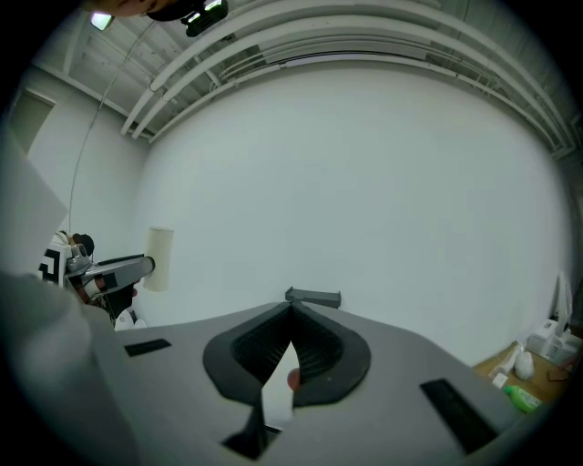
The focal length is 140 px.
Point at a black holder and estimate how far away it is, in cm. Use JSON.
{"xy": [313, 298], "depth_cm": 36.8}
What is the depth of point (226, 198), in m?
0.602
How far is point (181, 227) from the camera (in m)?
0.670
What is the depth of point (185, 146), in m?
0.811
